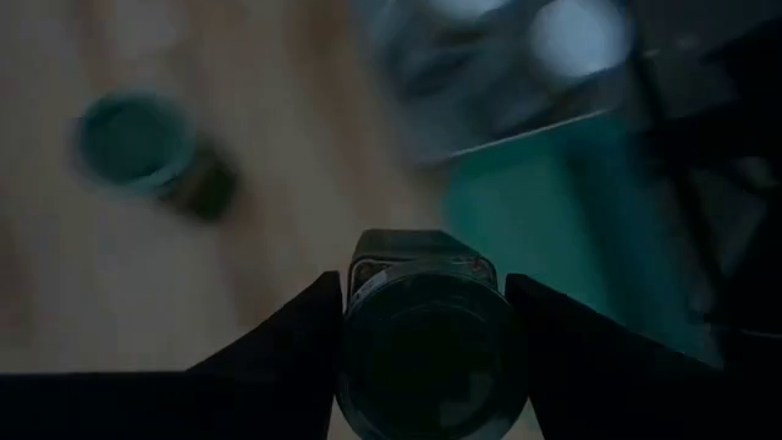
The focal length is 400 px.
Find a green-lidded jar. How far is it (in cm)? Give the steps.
Pixel: (433, 372)
Opposite edges: (343, 334), (522, 334)
Size in the image = 522 - 343 = 179 px
True size: about 3.9 cm
Depth = focal length * true size / size in the image = 400 * 3.9 / 179 = 8.7 cm
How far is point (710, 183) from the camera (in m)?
1.378
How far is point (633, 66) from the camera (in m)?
1.384
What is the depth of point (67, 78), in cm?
25.5
